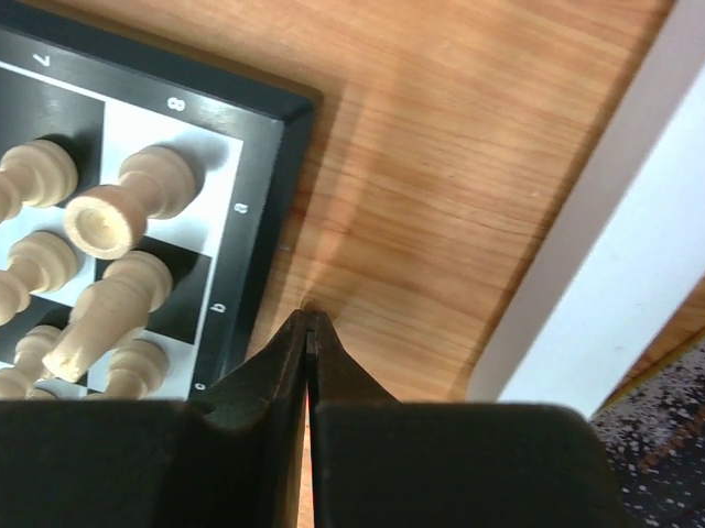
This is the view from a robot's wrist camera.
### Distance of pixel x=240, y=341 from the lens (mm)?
138

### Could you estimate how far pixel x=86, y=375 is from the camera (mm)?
147

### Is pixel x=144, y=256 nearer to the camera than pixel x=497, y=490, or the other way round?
pixel x=497, y=490

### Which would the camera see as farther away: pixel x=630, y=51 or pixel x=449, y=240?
pixel x=449, y=240

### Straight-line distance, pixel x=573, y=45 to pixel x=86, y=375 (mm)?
164

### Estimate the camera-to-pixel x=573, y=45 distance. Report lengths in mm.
109

